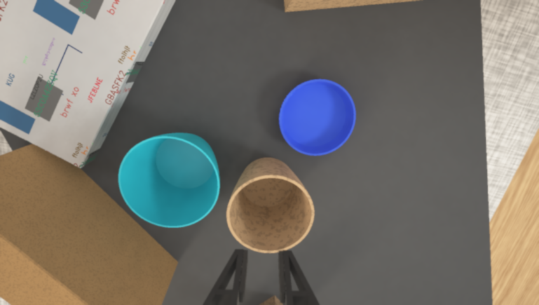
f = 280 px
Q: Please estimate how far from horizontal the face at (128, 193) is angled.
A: ~84°
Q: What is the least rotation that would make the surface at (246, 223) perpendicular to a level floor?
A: ~7°
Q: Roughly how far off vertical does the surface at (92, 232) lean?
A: ~0°
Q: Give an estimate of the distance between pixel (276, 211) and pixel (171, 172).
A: ~9.8 cm
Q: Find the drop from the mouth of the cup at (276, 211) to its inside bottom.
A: ~5.5 cm
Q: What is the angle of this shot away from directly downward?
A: ~18°
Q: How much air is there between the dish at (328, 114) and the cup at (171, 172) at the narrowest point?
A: ~5.7 cm
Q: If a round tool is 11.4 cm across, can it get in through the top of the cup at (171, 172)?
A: nope
